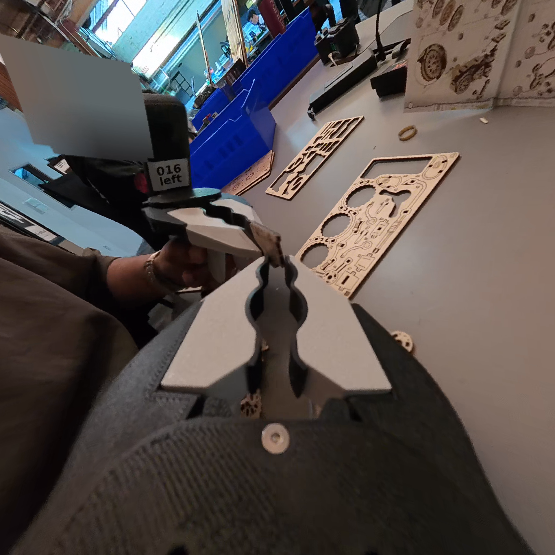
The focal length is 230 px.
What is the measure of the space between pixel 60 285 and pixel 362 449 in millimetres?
412

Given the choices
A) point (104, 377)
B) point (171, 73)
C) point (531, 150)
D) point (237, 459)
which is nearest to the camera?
point (237, 459)

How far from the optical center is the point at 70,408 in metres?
0.219

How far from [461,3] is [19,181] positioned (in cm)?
520.4

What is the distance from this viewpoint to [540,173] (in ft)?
0.507

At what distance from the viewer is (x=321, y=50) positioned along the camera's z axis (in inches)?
24.35

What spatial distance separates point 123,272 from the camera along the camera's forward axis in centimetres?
36.1

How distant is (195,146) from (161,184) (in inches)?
21.64

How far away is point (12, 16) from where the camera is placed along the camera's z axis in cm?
360.0

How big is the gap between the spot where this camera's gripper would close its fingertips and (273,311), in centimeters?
10.0

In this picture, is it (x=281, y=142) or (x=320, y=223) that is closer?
(x=320, y=223)

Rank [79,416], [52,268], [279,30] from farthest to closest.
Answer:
1. [279,30]
2. [52,268]
3. [79,416]

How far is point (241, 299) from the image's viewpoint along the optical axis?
0.312 feet

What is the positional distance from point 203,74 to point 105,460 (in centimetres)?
660.1

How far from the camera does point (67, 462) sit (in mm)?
204

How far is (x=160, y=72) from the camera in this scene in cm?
495.8

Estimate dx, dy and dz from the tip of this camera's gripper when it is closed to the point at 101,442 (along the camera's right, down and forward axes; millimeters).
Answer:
(-40, 52, -100)

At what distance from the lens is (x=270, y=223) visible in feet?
1.129

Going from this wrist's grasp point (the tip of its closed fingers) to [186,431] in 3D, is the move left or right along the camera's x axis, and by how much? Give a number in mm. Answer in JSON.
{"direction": "left", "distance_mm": 20}

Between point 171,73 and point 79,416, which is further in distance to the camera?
point 171,73

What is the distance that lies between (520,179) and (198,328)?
0.227 metres

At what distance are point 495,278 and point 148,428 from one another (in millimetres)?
184

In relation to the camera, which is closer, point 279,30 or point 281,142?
point 281,142

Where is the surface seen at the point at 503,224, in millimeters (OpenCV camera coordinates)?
(147, -34, 152)

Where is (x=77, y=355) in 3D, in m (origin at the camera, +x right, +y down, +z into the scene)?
(-0.211, 0.082, 0.245)

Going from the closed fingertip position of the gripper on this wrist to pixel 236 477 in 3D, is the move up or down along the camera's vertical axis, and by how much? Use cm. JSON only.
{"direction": "down", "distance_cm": 5.2}

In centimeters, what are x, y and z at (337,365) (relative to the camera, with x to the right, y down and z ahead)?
(1.8, 2.6, 7.0)
